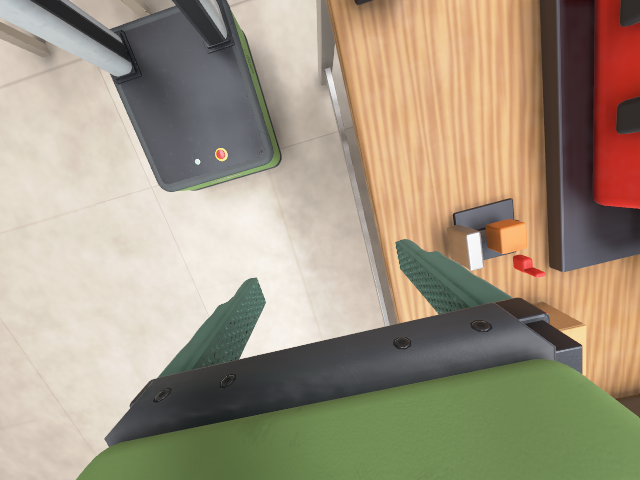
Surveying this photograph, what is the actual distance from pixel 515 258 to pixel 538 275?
42mm

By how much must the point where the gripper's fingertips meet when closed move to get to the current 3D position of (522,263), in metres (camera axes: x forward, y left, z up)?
(0.197, -0.326, -0.012)

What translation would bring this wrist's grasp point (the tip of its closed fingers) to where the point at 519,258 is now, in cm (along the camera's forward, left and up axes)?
(20.3, -32.6, -0.4)

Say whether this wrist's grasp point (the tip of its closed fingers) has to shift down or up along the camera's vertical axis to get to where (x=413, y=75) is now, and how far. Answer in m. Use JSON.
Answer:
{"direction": "up", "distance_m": 0.303}

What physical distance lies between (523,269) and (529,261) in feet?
0.052

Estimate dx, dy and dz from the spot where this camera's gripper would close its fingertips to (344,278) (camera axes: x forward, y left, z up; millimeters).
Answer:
(1117, -131, -189)

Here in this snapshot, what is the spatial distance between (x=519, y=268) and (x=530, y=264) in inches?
0.65

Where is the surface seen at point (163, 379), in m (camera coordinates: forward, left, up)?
(0.075, 0.051, -0.045)

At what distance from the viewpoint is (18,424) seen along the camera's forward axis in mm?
1573

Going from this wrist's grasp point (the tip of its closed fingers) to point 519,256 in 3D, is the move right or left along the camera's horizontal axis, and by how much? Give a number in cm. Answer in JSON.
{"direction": "right", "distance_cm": 32.9}

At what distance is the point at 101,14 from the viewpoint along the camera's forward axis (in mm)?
1002

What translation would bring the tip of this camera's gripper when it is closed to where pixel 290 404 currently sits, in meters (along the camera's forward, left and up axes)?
(-0.129, 0.013, -0.013)

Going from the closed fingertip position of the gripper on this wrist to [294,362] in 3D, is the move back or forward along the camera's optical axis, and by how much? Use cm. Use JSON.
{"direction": "back", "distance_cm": 11.7}

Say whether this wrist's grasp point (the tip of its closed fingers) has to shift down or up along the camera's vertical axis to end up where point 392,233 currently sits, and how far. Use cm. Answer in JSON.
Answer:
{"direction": "up", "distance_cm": 3.9}

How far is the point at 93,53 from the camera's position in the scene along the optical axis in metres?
0.679

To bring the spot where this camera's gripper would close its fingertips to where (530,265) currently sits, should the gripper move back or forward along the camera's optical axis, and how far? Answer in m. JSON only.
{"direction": "forward", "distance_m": 0.194}

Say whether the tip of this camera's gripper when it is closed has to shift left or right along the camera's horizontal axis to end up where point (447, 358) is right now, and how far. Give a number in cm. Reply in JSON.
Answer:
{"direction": "right", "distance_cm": 2.3}

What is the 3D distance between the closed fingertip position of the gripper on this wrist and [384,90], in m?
0.368

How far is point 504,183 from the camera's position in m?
0.433

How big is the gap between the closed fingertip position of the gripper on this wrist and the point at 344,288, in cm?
116.6
